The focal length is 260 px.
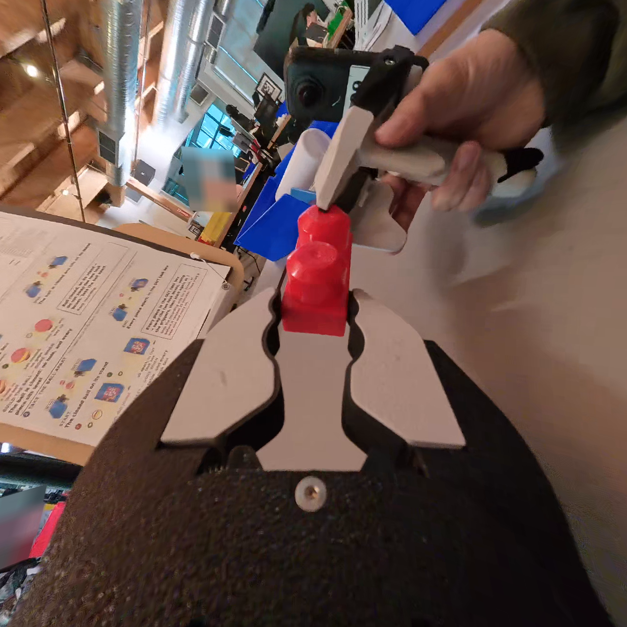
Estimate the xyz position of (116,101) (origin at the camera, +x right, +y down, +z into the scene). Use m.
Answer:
(-2.855, -3.083, 3.817)

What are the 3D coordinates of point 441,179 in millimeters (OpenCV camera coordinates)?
(84, -88, 172)

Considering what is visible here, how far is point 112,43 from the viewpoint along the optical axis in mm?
3164

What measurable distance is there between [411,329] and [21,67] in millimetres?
5557

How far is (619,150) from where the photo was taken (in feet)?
0.511

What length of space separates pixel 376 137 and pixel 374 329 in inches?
4.20

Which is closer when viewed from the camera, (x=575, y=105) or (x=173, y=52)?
(x=575, y=105)

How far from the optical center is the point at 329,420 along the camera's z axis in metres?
0.245

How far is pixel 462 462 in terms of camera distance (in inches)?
2.27

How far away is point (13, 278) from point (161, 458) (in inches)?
20.62

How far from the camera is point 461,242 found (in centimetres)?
21.8

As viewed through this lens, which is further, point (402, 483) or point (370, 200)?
point (370, 200)

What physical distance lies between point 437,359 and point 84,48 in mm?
6378

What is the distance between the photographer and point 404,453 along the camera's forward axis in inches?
2.46

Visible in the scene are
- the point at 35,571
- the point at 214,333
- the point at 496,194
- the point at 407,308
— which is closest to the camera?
the point at 214,333

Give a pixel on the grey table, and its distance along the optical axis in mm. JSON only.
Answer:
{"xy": [508, 339], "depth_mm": 156}

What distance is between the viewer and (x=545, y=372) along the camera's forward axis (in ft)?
0.444

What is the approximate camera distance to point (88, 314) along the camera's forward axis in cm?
37.0

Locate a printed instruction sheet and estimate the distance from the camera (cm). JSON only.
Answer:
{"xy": [85, 322], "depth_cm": 36.5}
